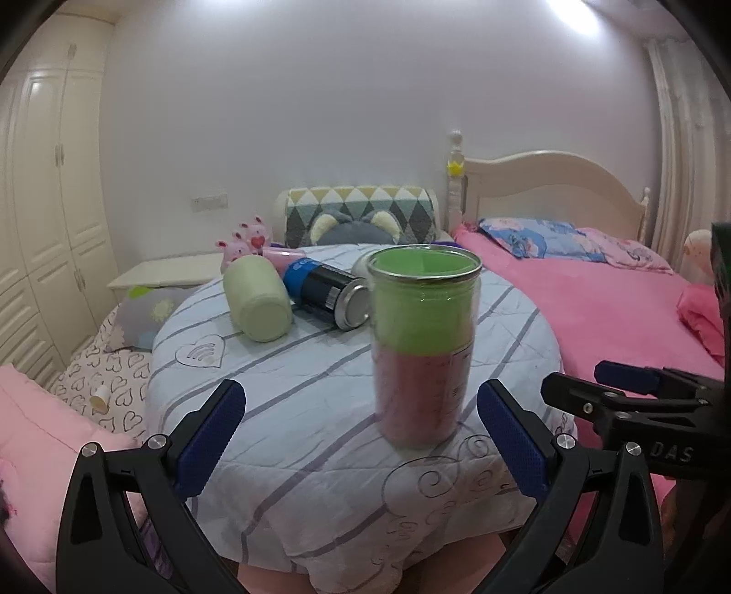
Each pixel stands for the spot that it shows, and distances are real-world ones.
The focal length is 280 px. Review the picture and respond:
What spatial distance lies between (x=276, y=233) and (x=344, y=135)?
0.573 metres

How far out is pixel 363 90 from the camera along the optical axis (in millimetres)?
1068

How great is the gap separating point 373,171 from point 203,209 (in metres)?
0.944

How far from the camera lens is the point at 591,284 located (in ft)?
2.518

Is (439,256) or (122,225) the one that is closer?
(439,256)

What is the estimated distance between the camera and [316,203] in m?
1.186

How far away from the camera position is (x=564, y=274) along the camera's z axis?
847 mm

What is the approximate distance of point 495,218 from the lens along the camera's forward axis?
1.275 meters

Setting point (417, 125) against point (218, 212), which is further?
point (218, 212)

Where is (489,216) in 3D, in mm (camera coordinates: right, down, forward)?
(679, -434, 1315)

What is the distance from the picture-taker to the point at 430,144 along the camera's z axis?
3.922 feet

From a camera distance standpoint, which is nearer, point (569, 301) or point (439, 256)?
point (439, 256)

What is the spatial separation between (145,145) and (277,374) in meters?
1.764

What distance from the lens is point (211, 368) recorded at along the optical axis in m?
0.259

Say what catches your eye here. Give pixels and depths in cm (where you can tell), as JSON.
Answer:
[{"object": "clear cup", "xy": [423, 347]}, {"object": "pink bed", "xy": [617, 311]}, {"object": "pink cup", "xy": [281, 256], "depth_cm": 41.2}, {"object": "striped pale blue cloth", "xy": [320, 366], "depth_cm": 26.8}, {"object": "blue-black can", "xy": [329, 295], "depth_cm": 31.0}, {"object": "pale green cup", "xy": [258, 297], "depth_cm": 28.3}]

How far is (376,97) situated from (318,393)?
1348mm

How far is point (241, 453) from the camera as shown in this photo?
17.4 centimetres

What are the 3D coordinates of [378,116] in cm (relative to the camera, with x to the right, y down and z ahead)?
(8.8, -87.1, 113.3)
